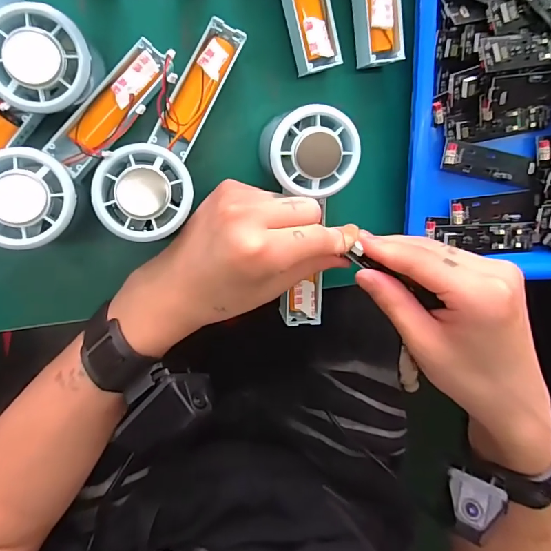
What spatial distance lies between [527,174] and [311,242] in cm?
21.6

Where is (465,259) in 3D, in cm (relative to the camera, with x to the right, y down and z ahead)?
(10.8, -1.3, 25.0)

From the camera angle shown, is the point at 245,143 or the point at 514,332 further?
the point at 245,143

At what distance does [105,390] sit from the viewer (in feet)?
0.917

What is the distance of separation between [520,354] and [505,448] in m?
0.068

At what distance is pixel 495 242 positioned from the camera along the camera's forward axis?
0.339 meters

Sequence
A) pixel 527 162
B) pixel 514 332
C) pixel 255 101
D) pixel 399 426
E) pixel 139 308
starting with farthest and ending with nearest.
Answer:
pixel 399 426 → pixel 527 162 → pixel 255 101 → pixel 139 308 → pixel 514 332

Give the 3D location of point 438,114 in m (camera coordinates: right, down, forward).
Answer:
(0.119, -0.122, 0.302)

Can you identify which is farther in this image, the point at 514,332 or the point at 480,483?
the point at 480,483

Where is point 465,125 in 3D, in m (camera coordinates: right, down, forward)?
(0.142, -0.116, 0.308)

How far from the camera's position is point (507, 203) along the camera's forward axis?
34.1cm

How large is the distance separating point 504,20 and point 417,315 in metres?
0.213

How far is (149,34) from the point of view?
27.1cm

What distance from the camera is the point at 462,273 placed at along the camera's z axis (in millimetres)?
236

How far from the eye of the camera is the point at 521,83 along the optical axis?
29.7cm

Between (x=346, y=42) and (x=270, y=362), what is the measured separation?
27.5 centimetres

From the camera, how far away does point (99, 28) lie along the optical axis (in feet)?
0.855

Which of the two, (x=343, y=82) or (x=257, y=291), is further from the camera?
(x=343, y=82)

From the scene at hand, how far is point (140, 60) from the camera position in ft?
0.799

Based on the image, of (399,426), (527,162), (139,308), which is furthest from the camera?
(399,426)

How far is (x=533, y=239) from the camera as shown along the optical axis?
13.64 inches

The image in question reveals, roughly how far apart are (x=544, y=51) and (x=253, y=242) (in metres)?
0.266

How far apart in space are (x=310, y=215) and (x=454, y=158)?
14.4cm
